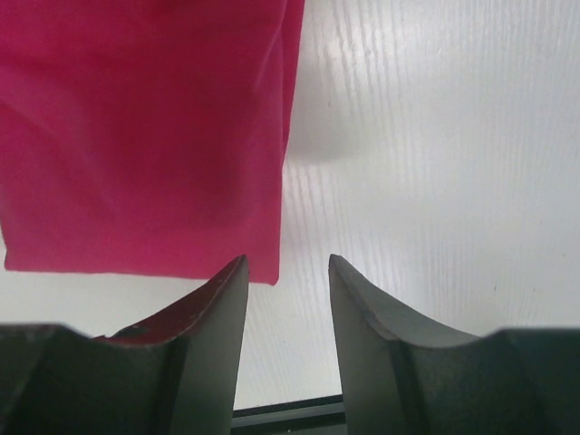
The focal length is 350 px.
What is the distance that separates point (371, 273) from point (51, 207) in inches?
7.21

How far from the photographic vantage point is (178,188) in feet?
0.517

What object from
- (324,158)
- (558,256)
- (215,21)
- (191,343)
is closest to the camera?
(191,343)

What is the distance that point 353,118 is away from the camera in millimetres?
182

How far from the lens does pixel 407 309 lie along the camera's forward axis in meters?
0.091

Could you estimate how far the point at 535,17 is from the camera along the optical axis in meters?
0.162

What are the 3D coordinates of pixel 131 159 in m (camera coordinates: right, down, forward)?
(-0.069, -0.027, 0.152)

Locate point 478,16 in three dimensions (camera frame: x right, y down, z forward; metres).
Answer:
(0.086, -0.095, 0.161)

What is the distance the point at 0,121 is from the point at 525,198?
0.279 metres

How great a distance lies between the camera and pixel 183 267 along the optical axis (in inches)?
7.16

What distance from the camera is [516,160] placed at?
0.639 ft

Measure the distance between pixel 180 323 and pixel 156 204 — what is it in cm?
9.3

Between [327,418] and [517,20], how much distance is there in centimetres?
30.8

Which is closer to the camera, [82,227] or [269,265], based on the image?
[82,227]

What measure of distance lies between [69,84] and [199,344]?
133mm

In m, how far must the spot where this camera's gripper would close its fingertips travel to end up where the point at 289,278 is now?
0.083

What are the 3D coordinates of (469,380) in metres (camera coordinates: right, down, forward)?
(0.020, 0.017, 0.039)

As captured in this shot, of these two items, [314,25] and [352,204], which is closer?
[314,25]

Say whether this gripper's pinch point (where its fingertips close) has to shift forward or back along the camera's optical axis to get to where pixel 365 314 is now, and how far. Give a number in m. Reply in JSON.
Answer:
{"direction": "back", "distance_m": 0.064}

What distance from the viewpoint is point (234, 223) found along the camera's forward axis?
6.75 inches

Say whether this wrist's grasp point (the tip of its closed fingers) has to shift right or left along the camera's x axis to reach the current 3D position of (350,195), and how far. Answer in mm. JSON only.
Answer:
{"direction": "right", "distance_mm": 35}

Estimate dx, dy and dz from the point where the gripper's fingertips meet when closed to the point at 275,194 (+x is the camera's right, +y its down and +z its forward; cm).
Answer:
(-0.6, -3.2, 2.9)

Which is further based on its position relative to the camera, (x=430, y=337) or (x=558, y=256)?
(x=558, y=256)

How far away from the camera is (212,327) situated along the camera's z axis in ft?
0.260

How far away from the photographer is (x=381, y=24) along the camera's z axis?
16.2 centimetres

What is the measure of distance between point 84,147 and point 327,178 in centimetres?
12.0

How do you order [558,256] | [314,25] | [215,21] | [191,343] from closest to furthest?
[191,343] → [215,21] → [314,25] → [558,256]
